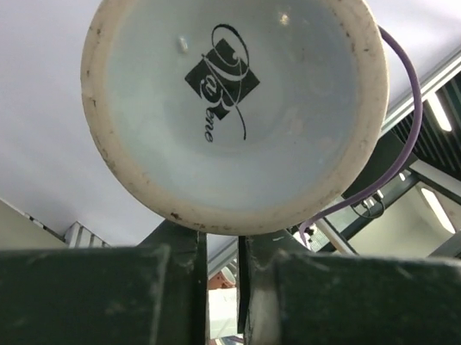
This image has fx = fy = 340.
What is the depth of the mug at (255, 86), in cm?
7.8
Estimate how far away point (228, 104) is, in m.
0.085
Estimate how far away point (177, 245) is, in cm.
7.8
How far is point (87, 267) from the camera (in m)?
0.033
